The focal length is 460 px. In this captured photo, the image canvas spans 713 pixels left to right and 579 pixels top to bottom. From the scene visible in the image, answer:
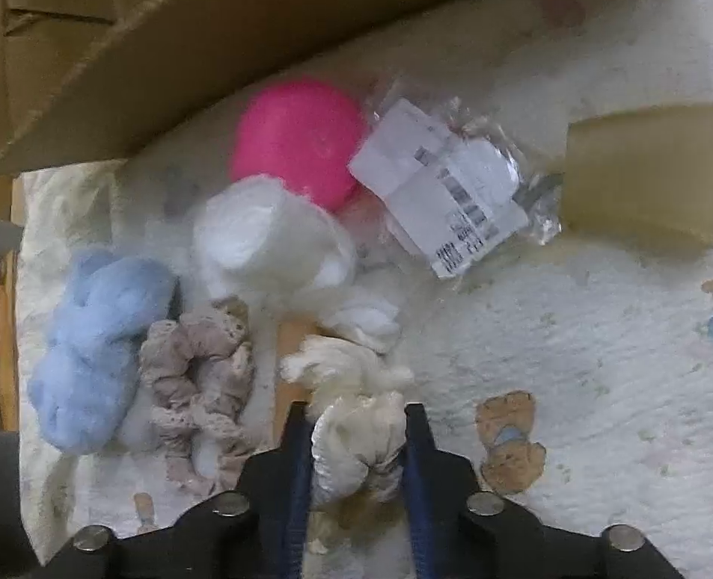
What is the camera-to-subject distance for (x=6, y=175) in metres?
0.154

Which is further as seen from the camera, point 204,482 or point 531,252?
point 204,482

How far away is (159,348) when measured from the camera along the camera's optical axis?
0.154 m

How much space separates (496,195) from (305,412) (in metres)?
0.074

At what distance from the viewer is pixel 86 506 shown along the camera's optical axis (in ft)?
0.679

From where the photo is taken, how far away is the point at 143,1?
0.678 feet

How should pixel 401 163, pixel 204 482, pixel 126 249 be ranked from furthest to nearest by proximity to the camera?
pixel 126 249 > pixel 204 482 > pixel 401 163

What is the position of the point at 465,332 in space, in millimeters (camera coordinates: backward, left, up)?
(-125, -30, -12)

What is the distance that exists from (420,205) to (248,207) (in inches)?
1.90

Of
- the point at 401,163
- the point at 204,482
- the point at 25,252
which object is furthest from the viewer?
the point at 25,252

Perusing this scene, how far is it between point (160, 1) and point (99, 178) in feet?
0.536

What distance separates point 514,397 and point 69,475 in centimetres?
25.5

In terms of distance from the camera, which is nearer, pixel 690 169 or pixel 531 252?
pixel 690 169

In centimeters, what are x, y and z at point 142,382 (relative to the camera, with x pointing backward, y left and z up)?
(-16.3, 8.3, -3.6)

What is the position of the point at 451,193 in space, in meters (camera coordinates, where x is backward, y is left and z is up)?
(-0.122, -0.026, 0.026)

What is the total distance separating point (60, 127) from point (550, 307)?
6.70 inches

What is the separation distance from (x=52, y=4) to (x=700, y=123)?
29.0 centimetres

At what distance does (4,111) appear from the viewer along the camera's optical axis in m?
0.154

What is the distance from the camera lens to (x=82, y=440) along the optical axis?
15.0 cm

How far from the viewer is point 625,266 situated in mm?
102

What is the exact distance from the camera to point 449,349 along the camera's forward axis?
0.127 m

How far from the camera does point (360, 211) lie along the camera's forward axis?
0.139m

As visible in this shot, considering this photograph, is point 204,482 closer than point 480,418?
No
